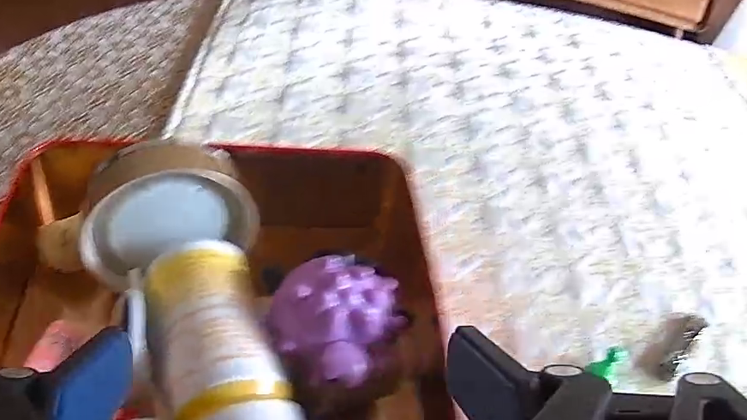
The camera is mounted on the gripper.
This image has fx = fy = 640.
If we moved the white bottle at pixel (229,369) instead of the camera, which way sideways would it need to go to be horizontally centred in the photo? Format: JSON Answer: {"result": "right"}
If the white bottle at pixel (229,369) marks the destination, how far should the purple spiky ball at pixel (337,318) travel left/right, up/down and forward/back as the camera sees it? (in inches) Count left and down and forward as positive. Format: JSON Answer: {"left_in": 1.5, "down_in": 0.7, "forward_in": -0.3}
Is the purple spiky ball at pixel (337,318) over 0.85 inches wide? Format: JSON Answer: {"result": true}
